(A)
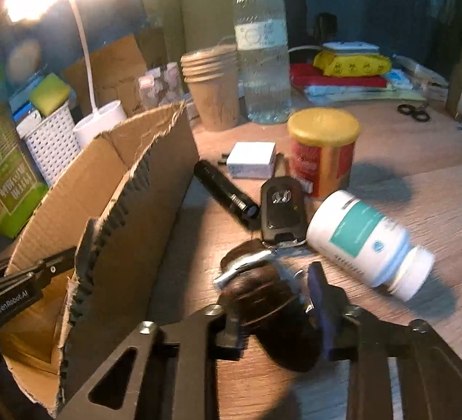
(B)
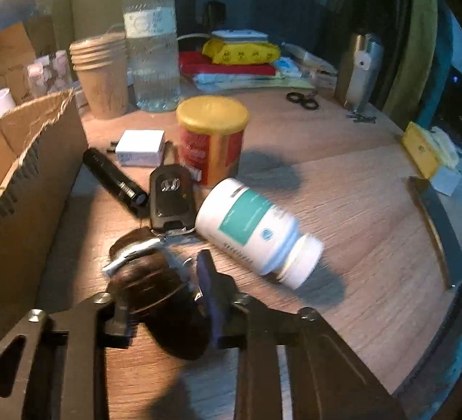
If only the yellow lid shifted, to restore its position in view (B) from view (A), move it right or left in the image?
left
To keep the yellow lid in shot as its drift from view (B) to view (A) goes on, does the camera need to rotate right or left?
right
